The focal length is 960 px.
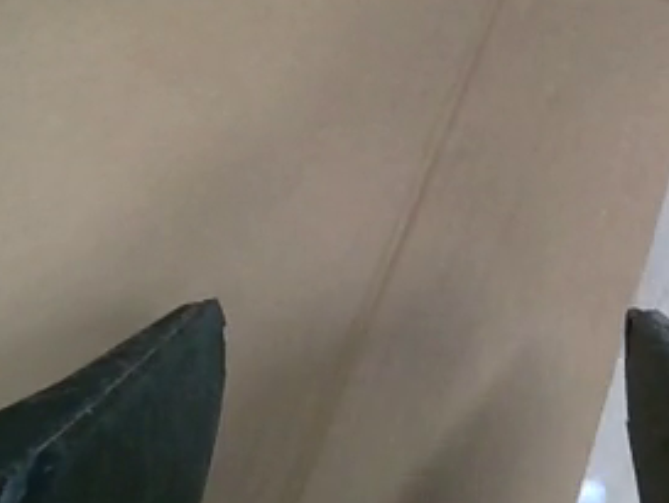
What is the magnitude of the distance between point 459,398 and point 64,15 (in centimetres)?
10.9

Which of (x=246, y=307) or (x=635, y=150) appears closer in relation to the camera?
(x=246, y=307)

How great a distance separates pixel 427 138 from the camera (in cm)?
20.5

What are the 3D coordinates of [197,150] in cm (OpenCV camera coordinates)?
(-2.7, -2.0, 19.4)

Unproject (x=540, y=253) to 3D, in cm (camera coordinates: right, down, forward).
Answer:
(4.6, 0.1, 20.9)

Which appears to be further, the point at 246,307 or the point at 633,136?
the point at 633,136

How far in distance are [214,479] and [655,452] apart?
3.68 inches

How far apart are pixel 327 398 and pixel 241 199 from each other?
1.69 inches

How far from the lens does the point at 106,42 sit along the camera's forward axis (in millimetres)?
191

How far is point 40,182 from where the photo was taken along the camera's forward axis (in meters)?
0.187

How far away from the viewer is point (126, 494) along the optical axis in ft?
0.364

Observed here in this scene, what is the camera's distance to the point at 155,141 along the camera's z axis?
0.192 metres

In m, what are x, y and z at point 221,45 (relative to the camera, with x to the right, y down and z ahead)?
(-0.022, -0.042, 0.196)

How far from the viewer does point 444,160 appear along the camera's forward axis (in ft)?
0.675

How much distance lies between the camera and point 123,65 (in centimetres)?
19.2

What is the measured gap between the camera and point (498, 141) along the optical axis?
20.9cm

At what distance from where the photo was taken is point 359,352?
0.648 feet

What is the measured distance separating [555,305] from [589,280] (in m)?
0.010

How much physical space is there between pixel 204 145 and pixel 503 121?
0.065m

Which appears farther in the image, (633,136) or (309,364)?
(633,136)
